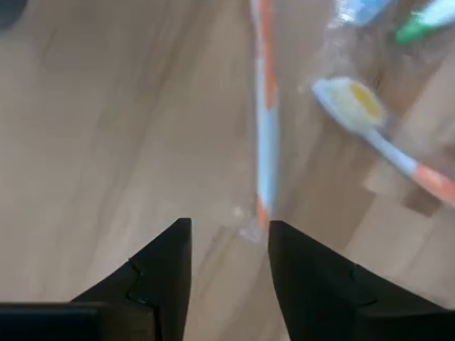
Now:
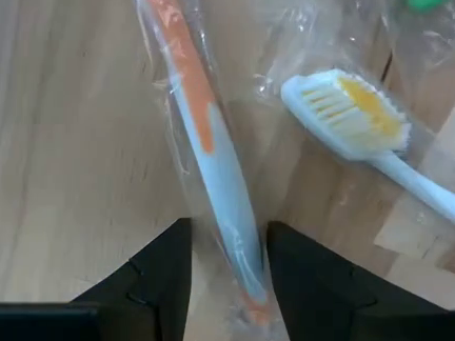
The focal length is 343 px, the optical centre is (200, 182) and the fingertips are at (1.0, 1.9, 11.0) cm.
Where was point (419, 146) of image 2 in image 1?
[391, 126]
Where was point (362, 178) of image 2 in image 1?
[357, 143]
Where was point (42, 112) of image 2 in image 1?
[169, 88]
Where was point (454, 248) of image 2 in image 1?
[410, 192]
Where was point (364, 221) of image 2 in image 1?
[357, 170]
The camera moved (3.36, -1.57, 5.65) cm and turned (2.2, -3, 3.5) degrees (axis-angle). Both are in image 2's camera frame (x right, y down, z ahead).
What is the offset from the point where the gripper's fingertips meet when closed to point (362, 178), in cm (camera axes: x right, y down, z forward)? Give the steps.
Match in image 1: (357, 143)
Lens distortion: small
Corrected for the turn = (357, 143) rotated by (-2.2, 3, -3.5) degrees = (376, 145)
Disparity in y = 145 − 178 = -33 px
Pixels from centre = 145 − 182 = -37 px
Depth = (focal length × move down − pixels from centre × move ahead) ÷ disparity = (343 × (-1.57) − (-37) × 5.65) ÷ (-33) = (-538.51 − (-209.05)) ÷ (-33) = -329.46 ÷ (-33) = 10.0 cm
Right of the camera = (x − centre x) × depth ÷ focal length = (362 − 200) × 10.0 ÷ 343 = 4.7 cm
Down from the camera = (y − centre y) × depth ÷ focal length = (178 − 182) × 10.0 ÷ 343 = -0.1 cm
Offset = (right, down, depth) − fingertips = (4.7, -0.1, 10.0) − (1.0, 1.9, 11.0) = (3.7, -2.0, -1.0) cm
If I closed now, would that point be between the fingertips? no
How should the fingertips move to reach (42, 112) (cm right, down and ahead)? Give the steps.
Match in image 1: (169, 88)
Lens distortion: small
Corrected for the turn = (169, 88) rotated by (-2.2, 3, -3.5) degrees = (182, 104)
Disparity in x = 182 − 42 = 140 px
Pixels from centre = 182 − 200 = -18 px
Depth = (focal length × move right − pixels from centre × move ahead) ÷ disparity = (343 × 3.36 − (-18) × 5.65) ÷ 140 = (1152.48 − (-101.7)) ÷ 140 = 1254.18 ÷ 140 = 9.0 cm
Right of the camera = (x − centre x) × depth ÷ focal length = (42 − 200) × 9.0 ÷ 343 = -4.1 cm
Down from the camera = (y − centre y) × depth ÷ focal length = (112 − 182) × 9.0 ÷ 343 = -1.8 cm
Offset = (right, down, depth) − fingertips = (-4.1, -1.8, 9.0) − (1.0, 1.9, 11.0) = (-5.1, -3.7, -2.0) cm
If I closed now, would that point be between the fingertips? no
